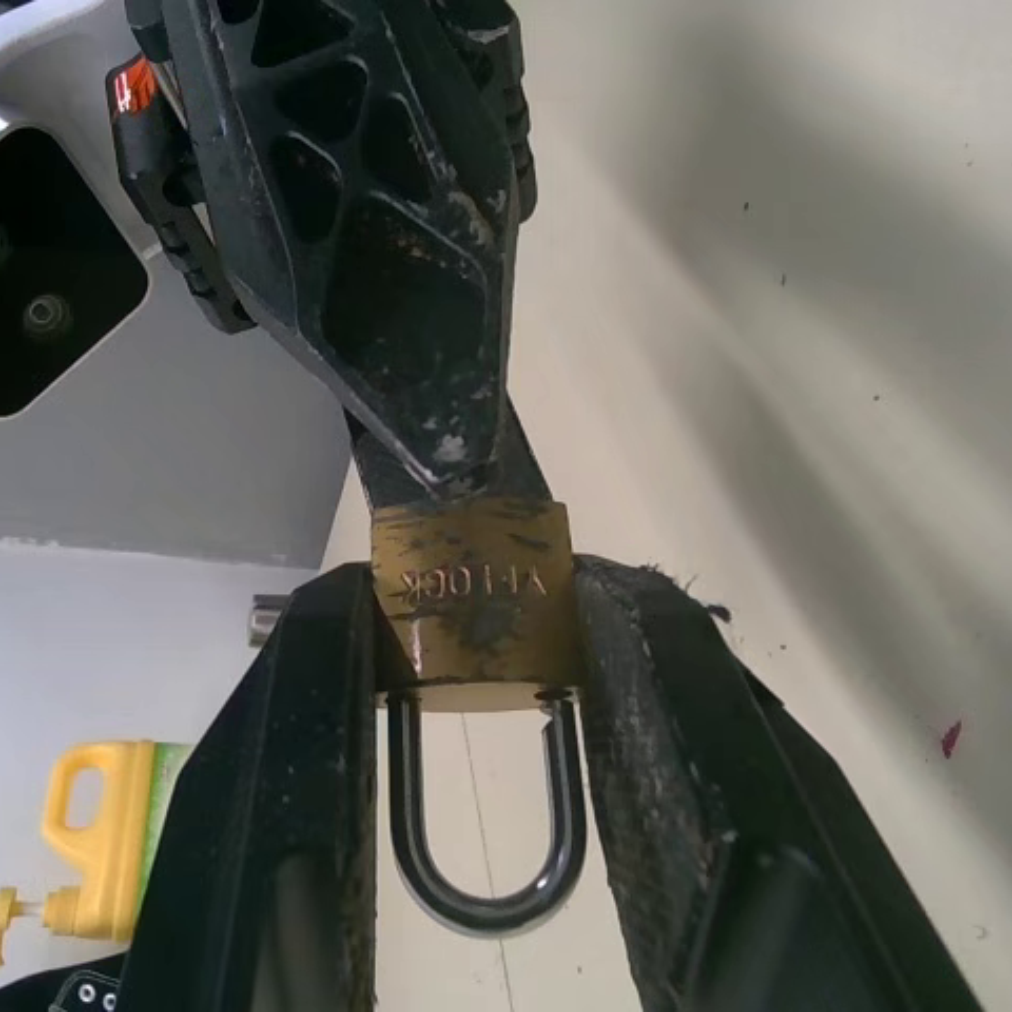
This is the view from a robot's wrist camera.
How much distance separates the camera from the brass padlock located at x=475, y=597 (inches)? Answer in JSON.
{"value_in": 3.5}
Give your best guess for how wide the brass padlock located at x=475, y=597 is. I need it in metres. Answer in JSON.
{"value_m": 0.021}
